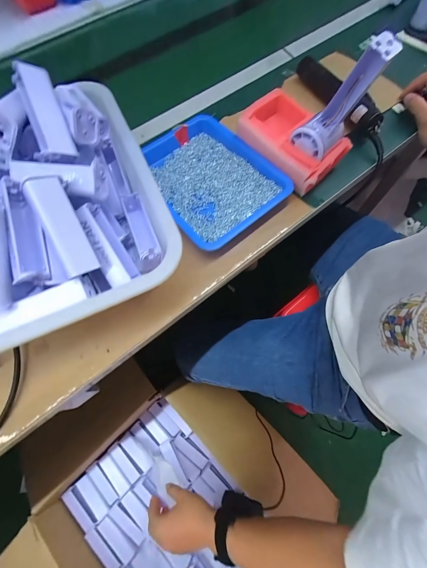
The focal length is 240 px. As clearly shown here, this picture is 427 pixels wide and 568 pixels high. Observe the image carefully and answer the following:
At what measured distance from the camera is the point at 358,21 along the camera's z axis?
0.522m

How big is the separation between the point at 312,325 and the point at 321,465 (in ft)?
1.510

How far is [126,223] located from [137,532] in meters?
0.707

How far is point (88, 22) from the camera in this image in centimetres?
55.0

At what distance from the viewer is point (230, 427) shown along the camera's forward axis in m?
0.571

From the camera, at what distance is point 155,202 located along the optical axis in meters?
0.287

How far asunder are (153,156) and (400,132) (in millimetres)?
420

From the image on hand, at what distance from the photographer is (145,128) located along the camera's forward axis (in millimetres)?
453

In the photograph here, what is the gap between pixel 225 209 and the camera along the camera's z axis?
0.365 m

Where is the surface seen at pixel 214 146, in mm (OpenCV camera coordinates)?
(1, -232, 414)

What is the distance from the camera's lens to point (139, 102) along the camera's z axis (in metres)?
0.660

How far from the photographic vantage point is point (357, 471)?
25.33 inches

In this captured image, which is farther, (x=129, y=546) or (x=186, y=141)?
(x=129, y=546)

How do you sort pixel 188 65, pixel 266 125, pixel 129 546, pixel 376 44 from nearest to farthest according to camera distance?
pixel 376 44 < pixel 266 125 < pixel 129 546 < pixel 188 65

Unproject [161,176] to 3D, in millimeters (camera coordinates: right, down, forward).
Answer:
(-85, -175, 398)

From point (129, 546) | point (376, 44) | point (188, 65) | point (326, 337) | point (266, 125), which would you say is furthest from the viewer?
point (188, 65)

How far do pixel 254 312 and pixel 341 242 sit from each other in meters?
0.381

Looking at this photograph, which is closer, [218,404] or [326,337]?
[326,337]

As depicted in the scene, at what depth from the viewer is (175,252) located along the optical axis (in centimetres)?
26.0

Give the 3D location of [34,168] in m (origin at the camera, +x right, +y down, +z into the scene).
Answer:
(-0.195, -0.125, 0.264)

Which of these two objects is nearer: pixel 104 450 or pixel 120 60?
pixel 120 60

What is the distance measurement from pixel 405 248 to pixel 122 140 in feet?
1.230

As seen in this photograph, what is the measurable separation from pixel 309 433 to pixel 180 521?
47.5 centimetres
